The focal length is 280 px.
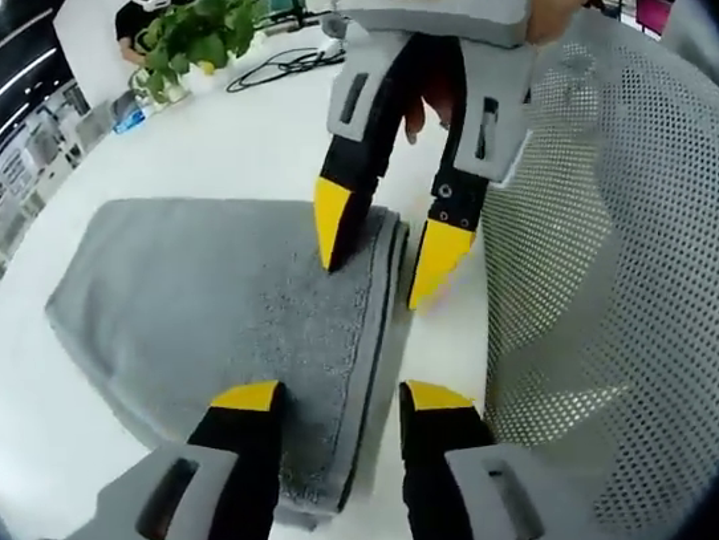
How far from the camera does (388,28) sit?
9.0 centimetres

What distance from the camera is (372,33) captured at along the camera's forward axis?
98 mm

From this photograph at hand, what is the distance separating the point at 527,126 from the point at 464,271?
94 mm

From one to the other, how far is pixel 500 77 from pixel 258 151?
0.259 m

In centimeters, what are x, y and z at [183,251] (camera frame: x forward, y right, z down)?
(17.9, -13.0, -1.2)

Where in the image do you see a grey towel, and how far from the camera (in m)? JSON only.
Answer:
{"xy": [216, 304], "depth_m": 0.151}

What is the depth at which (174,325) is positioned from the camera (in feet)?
0.477

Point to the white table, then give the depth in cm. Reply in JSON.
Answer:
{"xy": [204, 146], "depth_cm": 31.2}

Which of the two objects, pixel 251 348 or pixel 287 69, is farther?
pixel 287 69

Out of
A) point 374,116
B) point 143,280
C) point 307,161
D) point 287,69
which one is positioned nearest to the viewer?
point 374,116

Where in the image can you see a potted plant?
(199, 32)

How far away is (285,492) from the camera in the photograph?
9.1 cm

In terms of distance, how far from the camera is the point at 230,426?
0.072 m

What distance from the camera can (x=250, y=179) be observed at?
0.795 feet

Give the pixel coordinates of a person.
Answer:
(141, 0)

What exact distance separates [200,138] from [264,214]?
271mm

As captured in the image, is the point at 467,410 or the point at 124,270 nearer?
the point at 467,410

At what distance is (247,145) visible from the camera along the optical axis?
0.288m

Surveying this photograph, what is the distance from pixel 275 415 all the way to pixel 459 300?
11.2cm

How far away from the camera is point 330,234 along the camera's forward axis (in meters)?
0.143

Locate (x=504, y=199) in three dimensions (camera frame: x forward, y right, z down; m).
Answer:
(0.177, 0.104, -0.049)
